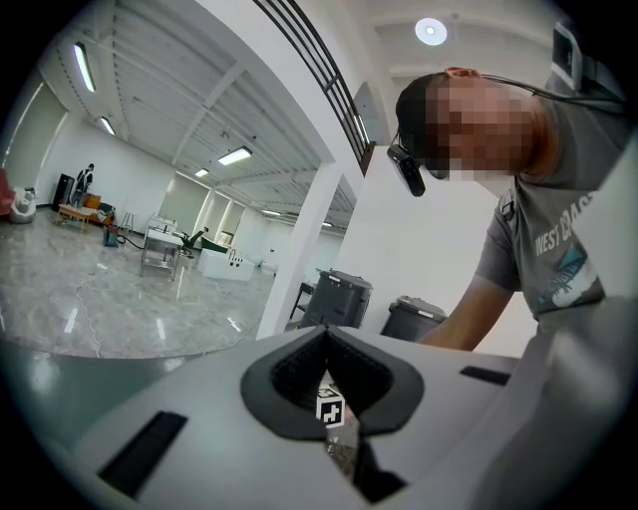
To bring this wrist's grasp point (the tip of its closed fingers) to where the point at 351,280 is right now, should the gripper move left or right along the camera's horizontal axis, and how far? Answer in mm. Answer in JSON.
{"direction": "right", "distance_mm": 308}

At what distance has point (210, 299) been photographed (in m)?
2.49

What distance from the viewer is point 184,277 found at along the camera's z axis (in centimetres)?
267.0

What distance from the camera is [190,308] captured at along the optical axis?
192.3 centimetres

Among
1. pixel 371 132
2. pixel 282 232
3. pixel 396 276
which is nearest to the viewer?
pixel 396 276

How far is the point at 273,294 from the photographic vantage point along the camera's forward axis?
1704mm

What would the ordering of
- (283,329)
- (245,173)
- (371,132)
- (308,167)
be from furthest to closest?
(371,132) > (245,173) > (308,167) > (283,329)

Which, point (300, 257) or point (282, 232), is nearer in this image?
point (300, 257)

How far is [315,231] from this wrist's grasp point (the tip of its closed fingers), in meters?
1.68

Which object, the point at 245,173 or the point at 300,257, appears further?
the point at 245,173

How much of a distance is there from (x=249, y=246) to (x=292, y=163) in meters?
4.09

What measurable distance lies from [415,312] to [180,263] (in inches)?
197.58

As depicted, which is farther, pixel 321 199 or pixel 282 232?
pixel 282 232

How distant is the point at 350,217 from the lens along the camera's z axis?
398.0 centimetres

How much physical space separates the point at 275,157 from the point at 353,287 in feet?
8.28

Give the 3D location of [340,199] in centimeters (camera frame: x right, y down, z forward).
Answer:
(44.0, -126.3, 332.0)

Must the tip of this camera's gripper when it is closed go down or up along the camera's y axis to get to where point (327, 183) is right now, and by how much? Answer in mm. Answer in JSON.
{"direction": "up", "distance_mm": 901}

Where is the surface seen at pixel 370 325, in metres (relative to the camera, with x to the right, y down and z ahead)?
(0.709, 1.026, 2.002)

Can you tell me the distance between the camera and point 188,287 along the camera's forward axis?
7.963ft

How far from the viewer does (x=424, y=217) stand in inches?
76.78

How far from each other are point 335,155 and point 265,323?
87.21 inches

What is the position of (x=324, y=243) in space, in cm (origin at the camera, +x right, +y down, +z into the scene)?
(11.9, -40.8, 552.3)

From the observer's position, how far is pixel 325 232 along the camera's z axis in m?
5.48

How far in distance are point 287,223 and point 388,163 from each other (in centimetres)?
409.4

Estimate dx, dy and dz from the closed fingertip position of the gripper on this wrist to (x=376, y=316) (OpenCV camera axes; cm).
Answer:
(78.2, 83.6, 189.0)

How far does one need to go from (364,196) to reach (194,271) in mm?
4319

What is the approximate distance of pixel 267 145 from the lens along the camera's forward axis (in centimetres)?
205.6
